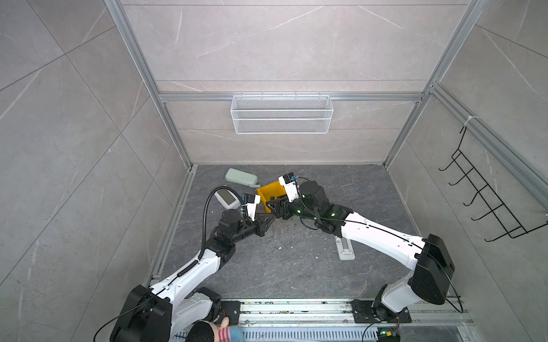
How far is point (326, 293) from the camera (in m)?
0.795
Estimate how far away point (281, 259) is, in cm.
87.6
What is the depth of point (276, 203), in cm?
67.9
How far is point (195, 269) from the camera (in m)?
0.519
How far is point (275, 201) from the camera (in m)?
0.677
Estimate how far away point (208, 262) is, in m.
0.554
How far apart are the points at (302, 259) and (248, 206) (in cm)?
35.7
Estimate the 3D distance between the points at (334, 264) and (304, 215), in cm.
35.8
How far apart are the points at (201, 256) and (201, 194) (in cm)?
58.7
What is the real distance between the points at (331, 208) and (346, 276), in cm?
39.7
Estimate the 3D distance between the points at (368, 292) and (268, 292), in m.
0.385
